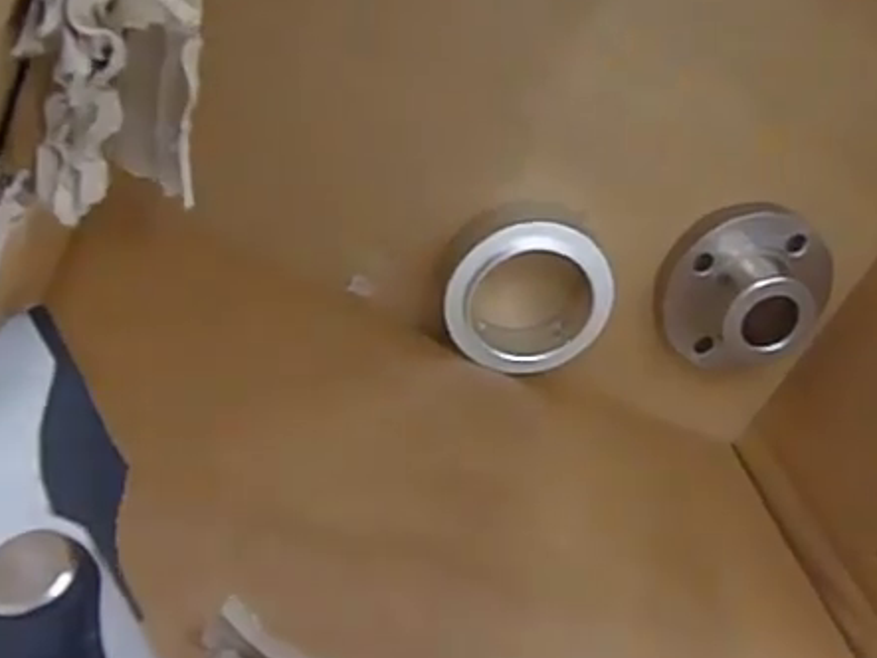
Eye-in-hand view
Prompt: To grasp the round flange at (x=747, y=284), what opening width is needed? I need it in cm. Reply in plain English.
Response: The physical width of the round flange at (x=747, y=284) comes out to 5.6 centimeters.

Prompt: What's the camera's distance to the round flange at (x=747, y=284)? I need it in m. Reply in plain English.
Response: The z-distance from the camera to the round flange at (x=747, y=284) is 0.282 meters.

